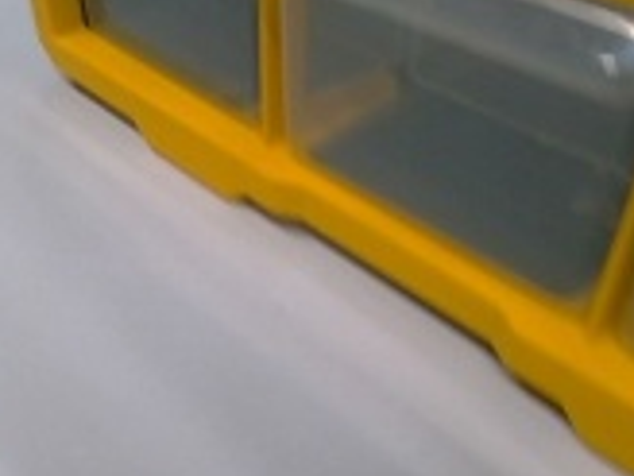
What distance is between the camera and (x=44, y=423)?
0.733 feet

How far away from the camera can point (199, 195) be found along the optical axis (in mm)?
303

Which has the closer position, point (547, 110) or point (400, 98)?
point (547, 110)

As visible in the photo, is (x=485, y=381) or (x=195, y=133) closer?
(x=485, y=381)

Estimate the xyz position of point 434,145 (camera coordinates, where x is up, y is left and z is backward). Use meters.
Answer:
(0.024, -0.030, -0.231)

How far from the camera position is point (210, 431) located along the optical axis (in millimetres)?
223

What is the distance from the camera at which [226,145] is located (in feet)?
0.94

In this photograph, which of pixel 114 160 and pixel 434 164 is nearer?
pixel 434 164

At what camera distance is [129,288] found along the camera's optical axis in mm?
265

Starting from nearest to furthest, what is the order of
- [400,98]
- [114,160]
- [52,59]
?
1. [400,98]
2. [114,160]
3. [52,59]

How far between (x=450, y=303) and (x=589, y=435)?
5.0cm

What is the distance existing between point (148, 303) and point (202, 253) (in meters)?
0.03

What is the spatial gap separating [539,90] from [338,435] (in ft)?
0.32

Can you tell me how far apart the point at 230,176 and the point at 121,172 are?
50mm

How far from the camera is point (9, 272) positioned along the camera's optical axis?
27.1 cm

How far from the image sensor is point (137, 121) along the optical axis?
322 millimetres

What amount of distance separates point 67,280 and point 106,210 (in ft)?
0.12

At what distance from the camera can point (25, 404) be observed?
0.750 ft

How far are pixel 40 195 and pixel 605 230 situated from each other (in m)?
0.20

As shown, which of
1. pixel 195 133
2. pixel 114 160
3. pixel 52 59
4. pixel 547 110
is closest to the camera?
pixel 547 110

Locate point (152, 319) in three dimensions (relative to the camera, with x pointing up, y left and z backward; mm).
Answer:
(-25, 51, -255)

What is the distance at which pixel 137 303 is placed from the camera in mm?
260

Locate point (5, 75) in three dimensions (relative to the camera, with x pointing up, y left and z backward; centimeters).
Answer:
(7.3, 14.0, -37.2)
